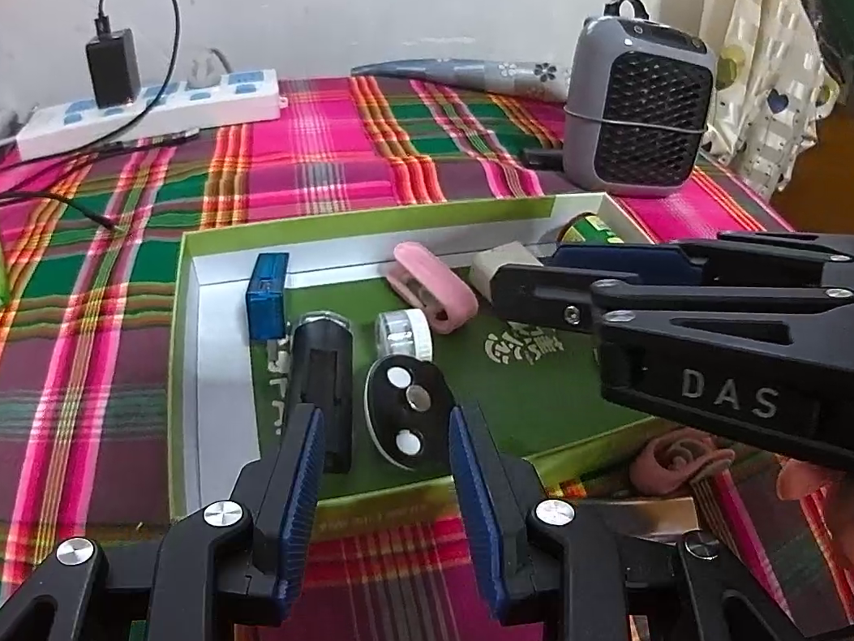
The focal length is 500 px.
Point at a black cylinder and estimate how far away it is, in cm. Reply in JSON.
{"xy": [325, 379], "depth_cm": 18.5}
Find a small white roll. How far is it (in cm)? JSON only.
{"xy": [402, 336], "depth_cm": 19.9}
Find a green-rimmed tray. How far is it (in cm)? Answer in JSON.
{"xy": [360, 222], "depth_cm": 25.0}
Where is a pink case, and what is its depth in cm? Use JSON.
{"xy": [435, 286], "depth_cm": 22.6}
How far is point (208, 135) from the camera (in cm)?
38.8
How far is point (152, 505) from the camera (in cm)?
16.2
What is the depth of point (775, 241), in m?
0.131
